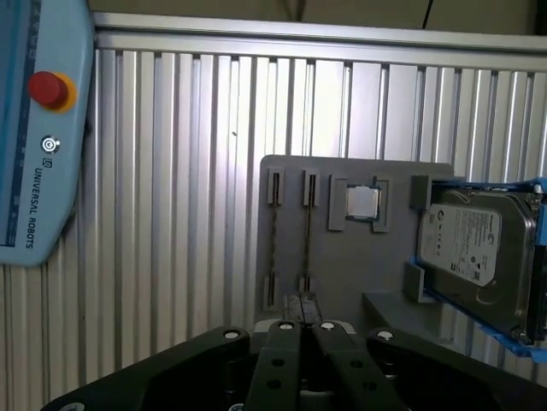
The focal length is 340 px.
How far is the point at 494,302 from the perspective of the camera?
0.244 m

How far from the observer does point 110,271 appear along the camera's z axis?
36.7 centimetres

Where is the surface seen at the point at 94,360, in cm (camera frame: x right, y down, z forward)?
(-20.2, 17.0, 37.5)

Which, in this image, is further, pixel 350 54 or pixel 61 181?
pixel 350 54

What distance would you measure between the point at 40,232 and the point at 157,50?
217mm

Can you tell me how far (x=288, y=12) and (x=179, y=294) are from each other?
323 mm

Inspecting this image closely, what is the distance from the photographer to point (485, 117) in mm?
361

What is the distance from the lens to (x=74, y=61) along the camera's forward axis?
1.024 ft

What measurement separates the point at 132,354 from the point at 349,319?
246 millimetres

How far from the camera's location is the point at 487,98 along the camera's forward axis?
35.9 cm

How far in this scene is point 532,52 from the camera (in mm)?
353

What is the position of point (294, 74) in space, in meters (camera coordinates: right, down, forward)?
(0.021, -0.142, 0.352)

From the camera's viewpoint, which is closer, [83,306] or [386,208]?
[386,208]

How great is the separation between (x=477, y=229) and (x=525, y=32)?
25.0cm

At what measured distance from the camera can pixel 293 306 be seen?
0.481 feet

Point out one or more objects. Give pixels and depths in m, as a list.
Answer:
- blue teach pendant (35, 128): 0.318 m
- ram (306, 236): 0.357 m
- grey fixture (342, 282): 0.364 m
- ribbed aluminium table (170, 170): 0.359 m

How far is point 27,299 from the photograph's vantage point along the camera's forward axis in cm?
37.0

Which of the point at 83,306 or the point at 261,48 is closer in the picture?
the point at 261,48
